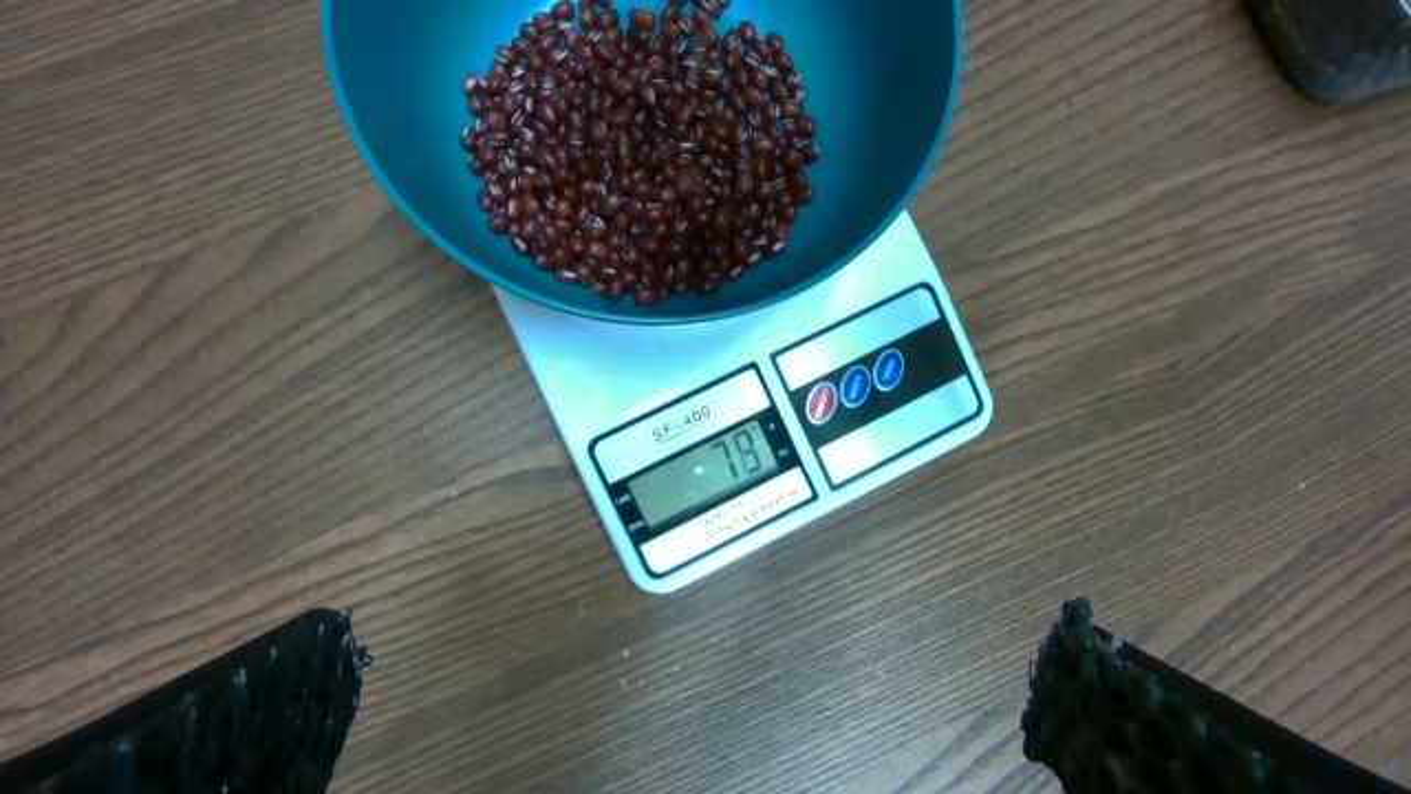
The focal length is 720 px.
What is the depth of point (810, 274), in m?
0.191
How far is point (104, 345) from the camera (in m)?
0.262
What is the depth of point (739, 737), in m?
0.267
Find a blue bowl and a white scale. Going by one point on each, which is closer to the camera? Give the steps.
Blue bowl: pixel (874, 51), depth: about 23.1 cm
White scale: pixel (746, 417), depth: about 26.0 cm
Compare the depths: 23.1 < 26.0
Closer to the camera: blue bowl
